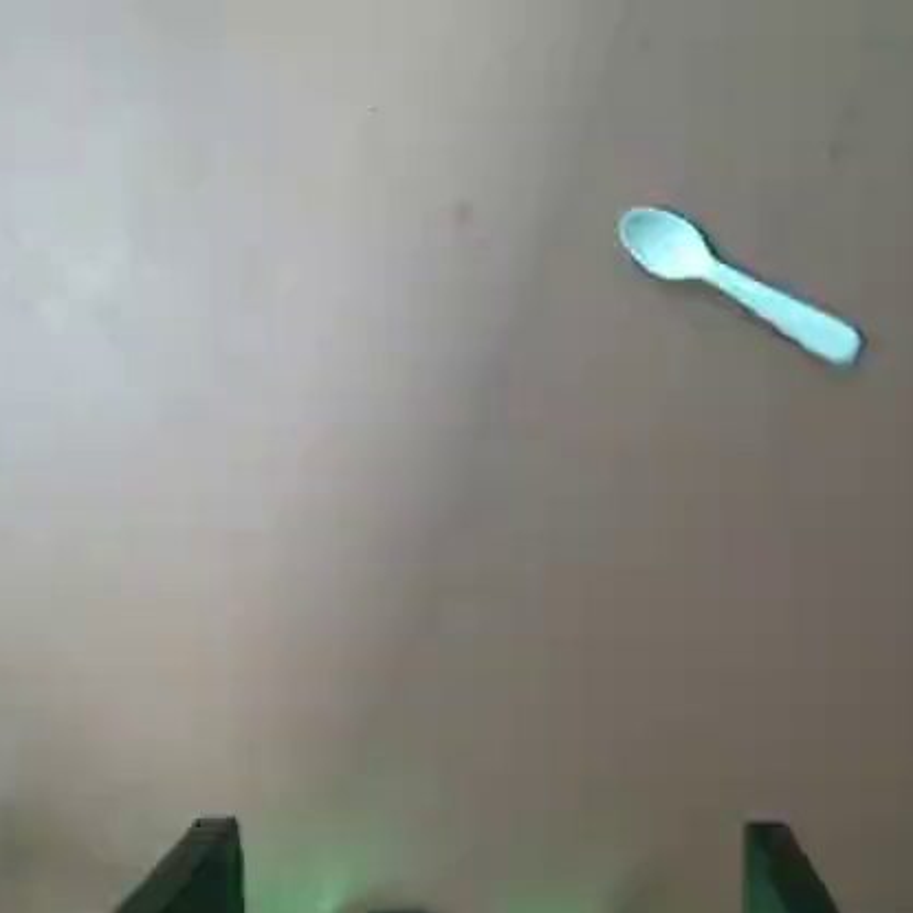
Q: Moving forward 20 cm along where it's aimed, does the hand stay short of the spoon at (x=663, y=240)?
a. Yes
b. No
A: a
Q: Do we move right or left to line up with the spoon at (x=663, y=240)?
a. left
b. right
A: b
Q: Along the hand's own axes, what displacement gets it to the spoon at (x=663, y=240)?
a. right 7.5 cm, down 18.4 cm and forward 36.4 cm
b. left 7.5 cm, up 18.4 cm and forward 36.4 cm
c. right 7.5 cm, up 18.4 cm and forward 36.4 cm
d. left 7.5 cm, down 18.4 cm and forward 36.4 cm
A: c
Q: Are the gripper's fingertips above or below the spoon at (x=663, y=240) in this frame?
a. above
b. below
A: b
